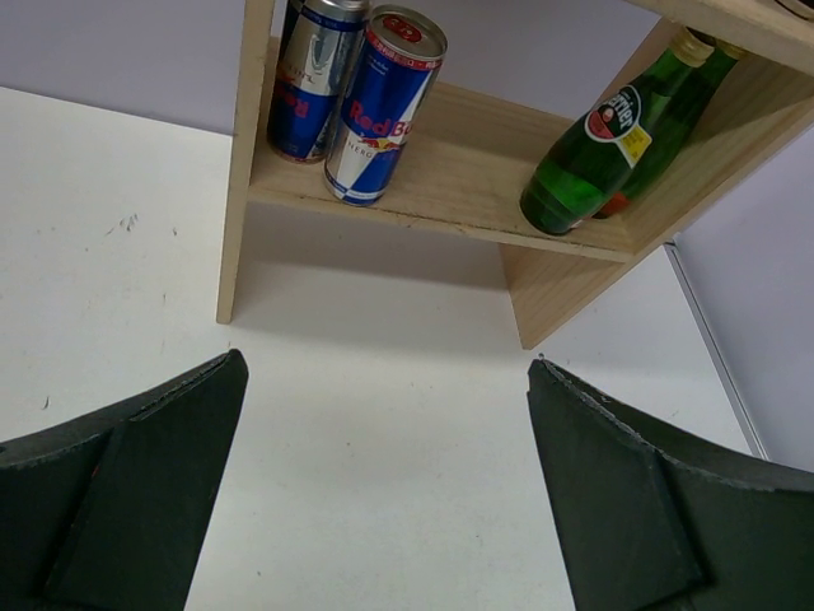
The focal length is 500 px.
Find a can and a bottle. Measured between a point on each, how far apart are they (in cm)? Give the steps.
Can: pixel (402, 51), depth: about 29.1 cm
Bottle: pixel (592, 159), depth: about 39.3 cm
Difference across the image: about 15.3 cm
Depth difference = 39.3 - 29.1 = 10.2 cm
Distance = sqrt(difference across the image^2 + depth difference^2) = sqrt(15.3^2 + 10.2^2) = 18.4 cm
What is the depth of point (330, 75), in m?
0.331
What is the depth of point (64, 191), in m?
0.548
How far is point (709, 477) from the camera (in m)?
0.065
